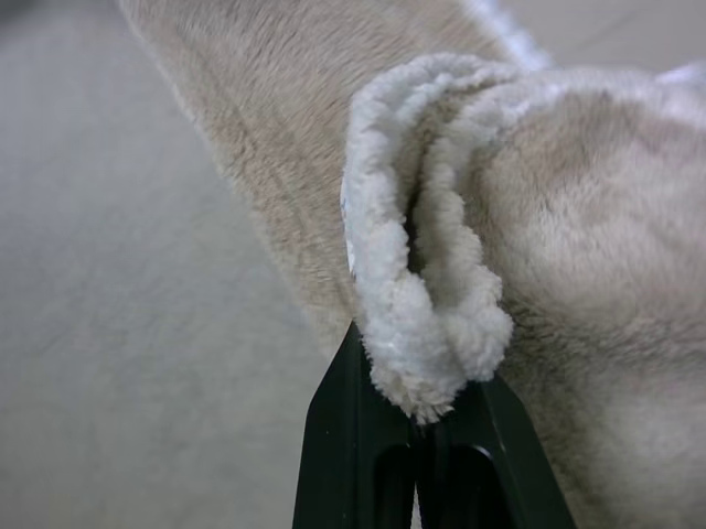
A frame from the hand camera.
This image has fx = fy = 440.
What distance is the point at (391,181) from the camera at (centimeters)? approximately 6.7 centimeters
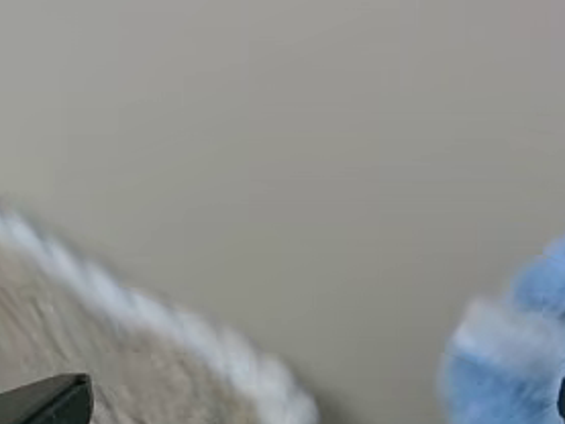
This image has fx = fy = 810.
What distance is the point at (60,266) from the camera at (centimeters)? approximately 16.0 centimeters
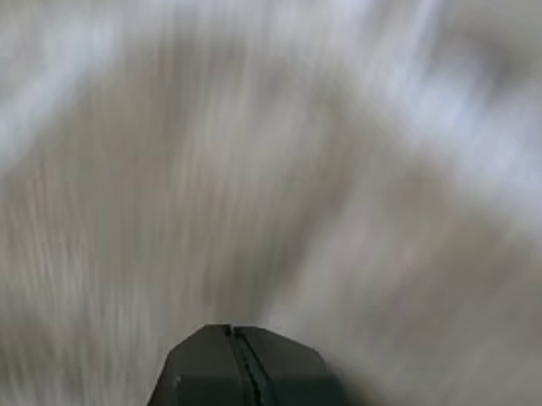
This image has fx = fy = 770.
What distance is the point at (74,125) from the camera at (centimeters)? approximately 10.5 centimeters
